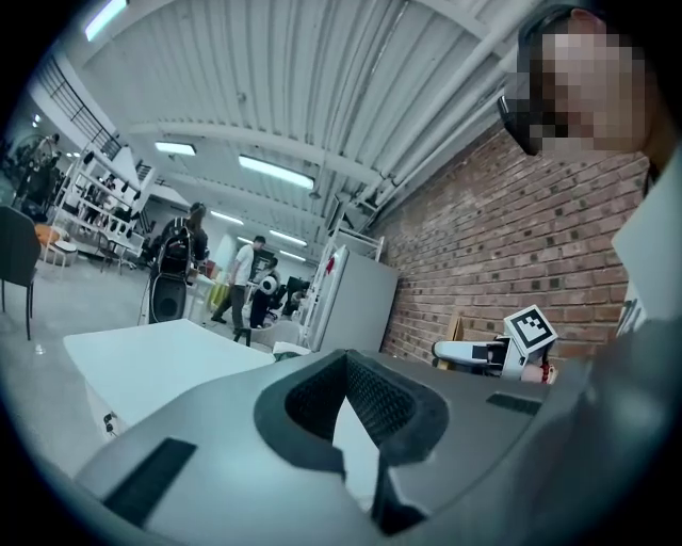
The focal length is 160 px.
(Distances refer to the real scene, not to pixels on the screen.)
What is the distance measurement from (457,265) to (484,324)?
0.413 m

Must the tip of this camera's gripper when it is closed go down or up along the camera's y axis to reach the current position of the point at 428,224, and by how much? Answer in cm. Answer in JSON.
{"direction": "up", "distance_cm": 47.3}

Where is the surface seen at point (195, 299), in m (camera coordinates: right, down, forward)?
(-2.120, 0.394, 1.810)

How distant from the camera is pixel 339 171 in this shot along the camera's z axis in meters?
2.019

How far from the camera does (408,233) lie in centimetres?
160.4

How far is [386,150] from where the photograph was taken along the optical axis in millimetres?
1707

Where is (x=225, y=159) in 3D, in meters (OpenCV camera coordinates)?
(-2.346, -2.232, 2.381)

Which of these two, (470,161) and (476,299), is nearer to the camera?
(476,299)

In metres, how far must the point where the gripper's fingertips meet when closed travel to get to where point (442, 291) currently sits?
1.057

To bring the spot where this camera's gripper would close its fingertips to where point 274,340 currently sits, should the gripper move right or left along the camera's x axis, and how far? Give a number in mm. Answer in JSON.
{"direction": "left", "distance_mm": 624}

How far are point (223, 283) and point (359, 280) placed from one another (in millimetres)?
3202

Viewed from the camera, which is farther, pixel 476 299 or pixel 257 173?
pixel 257 173

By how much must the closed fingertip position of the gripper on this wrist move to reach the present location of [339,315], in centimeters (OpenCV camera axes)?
(-4.0, 28.1, 110.1)

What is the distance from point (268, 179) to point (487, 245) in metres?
3.673

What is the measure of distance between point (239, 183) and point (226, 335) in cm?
339.0

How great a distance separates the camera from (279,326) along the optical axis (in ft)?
4.417

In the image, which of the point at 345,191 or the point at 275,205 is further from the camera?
the point at 275,205

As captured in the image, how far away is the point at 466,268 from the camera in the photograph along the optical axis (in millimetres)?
821

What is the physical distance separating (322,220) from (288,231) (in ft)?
4.748

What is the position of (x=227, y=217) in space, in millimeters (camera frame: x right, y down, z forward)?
(-3709, -1749, 4353)

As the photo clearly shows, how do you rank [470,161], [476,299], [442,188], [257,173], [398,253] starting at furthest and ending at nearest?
[257,173], [398,253], [442,188], [470,161], [476,299]

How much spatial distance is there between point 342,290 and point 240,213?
201.46 inches

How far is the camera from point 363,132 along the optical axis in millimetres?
1544

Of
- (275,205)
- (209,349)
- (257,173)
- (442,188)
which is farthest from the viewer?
(275,205)

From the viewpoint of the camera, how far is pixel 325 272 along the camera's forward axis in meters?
1.746

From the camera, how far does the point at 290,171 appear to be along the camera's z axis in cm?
198.5

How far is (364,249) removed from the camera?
6.929 feet
